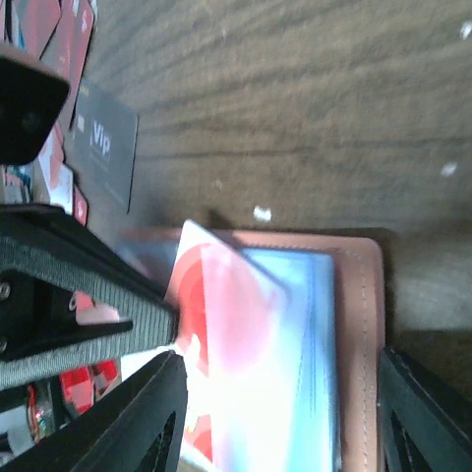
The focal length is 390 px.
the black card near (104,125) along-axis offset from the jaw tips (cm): 14.5
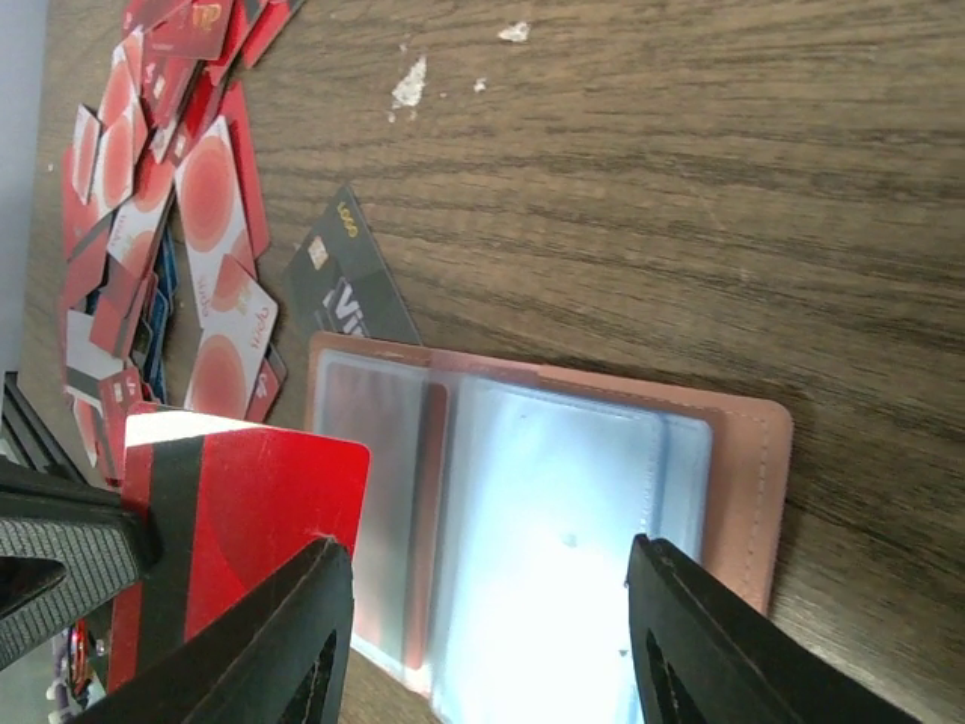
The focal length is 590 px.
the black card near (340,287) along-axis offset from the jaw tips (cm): 12.9
